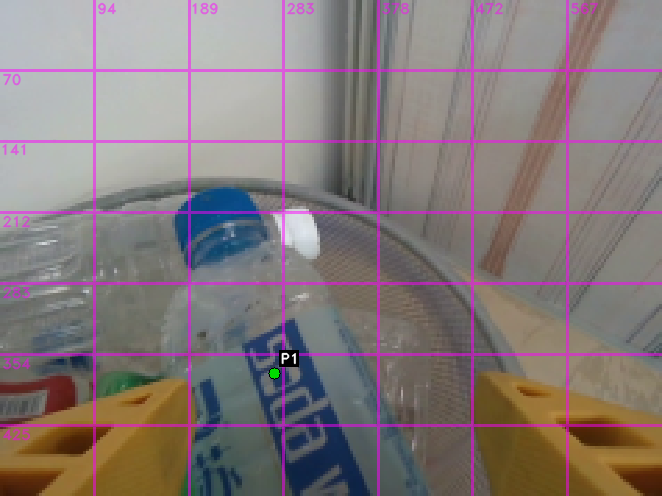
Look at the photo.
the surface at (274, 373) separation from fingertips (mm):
17
